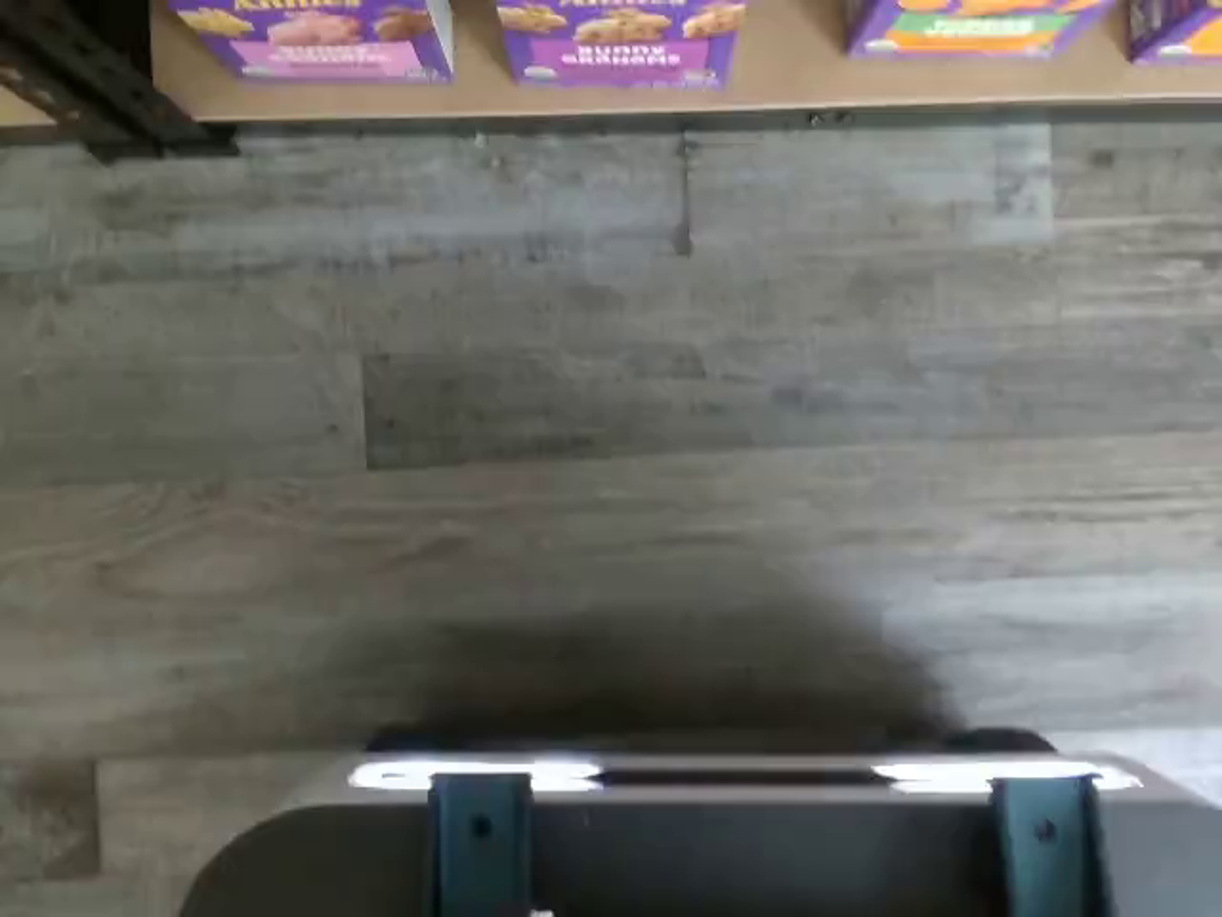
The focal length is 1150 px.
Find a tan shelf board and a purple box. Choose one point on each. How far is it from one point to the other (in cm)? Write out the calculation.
Tan shelf board: pixel (791, 65), depth ≈ 76.8 cm
Purple box: pixel (923, 37), depth ≈ 72.5 cm
Difference across the image ≈ 7.6 cm
Depth difference = 76.8 - 72.5 = 4.3 cm
Straight-line distance = √(difference across the image² + depth difference²) = √(7.6² + 4.3²) = 8.7 cm
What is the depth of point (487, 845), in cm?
47.4
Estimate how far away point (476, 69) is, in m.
0.76
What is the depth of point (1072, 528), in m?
0.83
